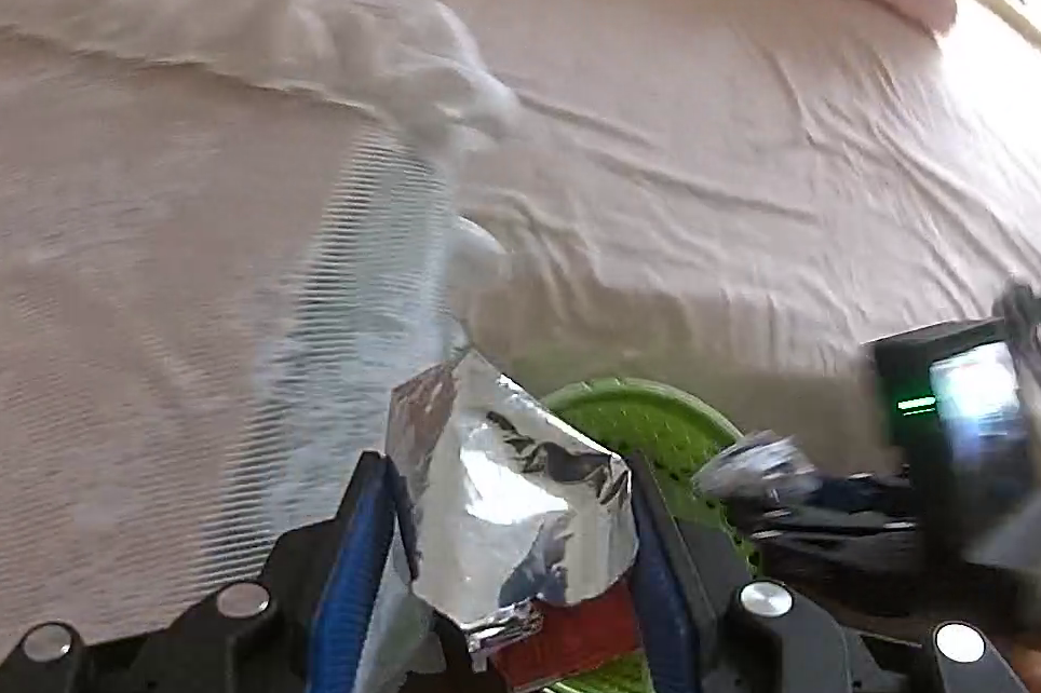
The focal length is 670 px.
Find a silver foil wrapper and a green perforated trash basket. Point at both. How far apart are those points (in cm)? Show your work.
Silver foil wrapper: at (521, 505), depth ≈ 10.7 cm
Green perforated trash basket: at (659, 423), depth ≈ 57.0 cm
Offset in the image plane ≈ 14.9 cm
Depth offset = 57.0 - 10.7 = 46.3 cm
Distance = sqrt(offset in the image plane^2 + depth offset^2) = sqrt(14.9^2 + 46.3^2) = 48.6 cm
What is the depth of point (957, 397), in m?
0.21
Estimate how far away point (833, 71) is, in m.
0.88
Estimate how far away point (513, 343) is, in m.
0.60
